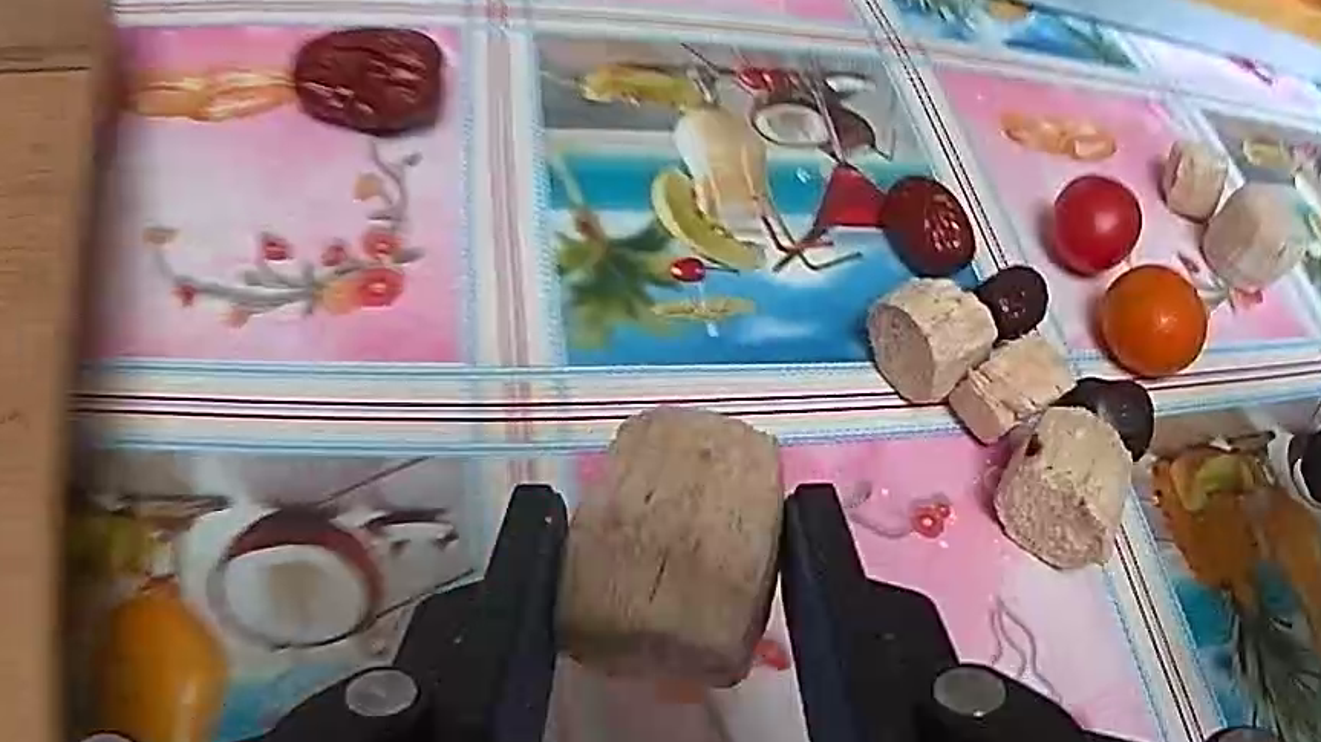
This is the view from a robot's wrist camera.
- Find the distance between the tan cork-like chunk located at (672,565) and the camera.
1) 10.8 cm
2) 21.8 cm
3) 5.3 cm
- 1) 10.8 cm
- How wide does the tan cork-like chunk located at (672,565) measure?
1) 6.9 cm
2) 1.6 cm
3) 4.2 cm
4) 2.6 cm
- 4) 2.6 cm
